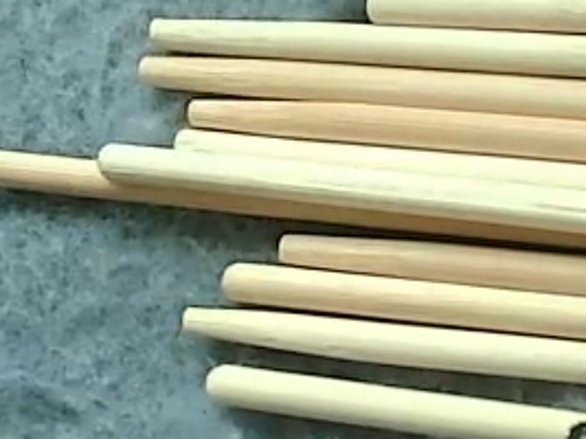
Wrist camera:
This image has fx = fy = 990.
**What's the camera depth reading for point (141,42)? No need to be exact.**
158 mm

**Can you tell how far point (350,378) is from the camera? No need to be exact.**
139 mm

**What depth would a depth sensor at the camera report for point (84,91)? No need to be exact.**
159 mm

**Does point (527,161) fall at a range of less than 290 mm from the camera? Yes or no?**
yes

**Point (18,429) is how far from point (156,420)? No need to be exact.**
22 mm

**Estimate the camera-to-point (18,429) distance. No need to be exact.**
151 mm

